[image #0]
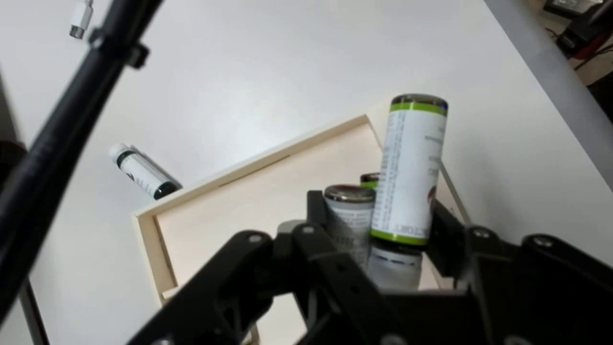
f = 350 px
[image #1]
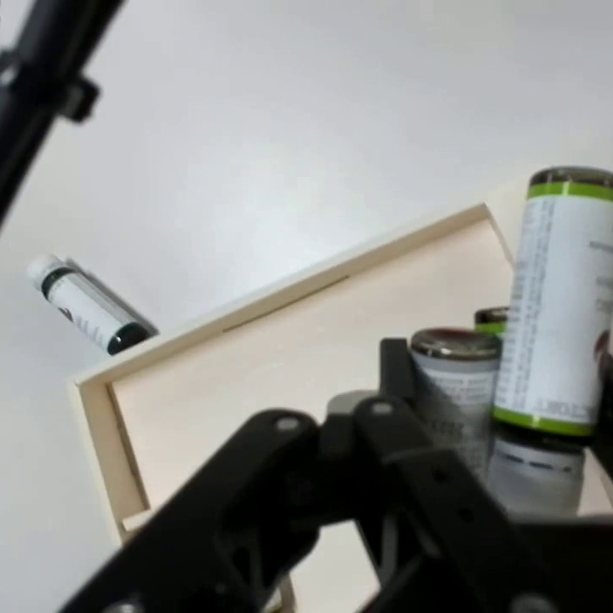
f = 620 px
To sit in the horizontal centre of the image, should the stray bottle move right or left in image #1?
right
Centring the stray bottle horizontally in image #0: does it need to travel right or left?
right
